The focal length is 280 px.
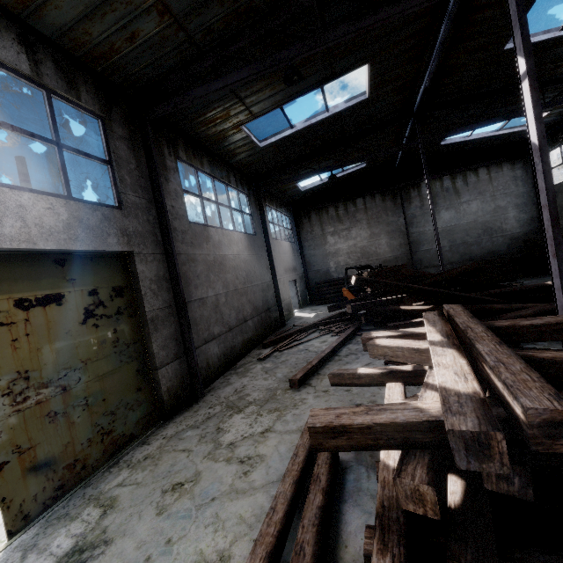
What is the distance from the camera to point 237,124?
9.61 metres

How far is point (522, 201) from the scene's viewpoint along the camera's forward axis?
18250 mm

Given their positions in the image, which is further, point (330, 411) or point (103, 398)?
point (103, 398)

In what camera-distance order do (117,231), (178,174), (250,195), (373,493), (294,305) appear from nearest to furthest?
(373,493) → (117,231) → (178,174) → (250,195) → (294,305)

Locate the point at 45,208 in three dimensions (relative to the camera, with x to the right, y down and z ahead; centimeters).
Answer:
(-389, -121, 464)

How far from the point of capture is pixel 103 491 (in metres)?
4.37

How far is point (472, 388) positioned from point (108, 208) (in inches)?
262

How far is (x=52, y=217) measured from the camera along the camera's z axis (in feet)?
15.5

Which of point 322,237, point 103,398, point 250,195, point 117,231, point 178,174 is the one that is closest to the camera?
point 103,398

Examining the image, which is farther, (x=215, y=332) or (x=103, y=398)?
(x=215, y=332)

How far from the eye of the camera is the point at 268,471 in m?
4.10

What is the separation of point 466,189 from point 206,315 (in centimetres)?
1959

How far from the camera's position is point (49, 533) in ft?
12.2

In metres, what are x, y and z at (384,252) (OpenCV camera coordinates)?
(7.67, -2.19, 20.88)

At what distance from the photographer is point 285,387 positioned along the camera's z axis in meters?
6.98

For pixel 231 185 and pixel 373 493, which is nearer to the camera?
pixel 373 493

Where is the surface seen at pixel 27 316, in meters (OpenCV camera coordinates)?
(-3.91, 0.53, 4.33)

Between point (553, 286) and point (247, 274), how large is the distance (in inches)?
370

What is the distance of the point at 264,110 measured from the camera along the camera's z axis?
9281mm

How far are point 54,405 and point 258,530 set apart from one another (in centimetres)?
367

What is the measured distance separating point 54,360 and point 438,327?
5686 mm

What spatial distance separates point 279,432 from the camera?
16.6 feet

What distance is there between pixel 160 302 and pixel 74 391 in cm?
250
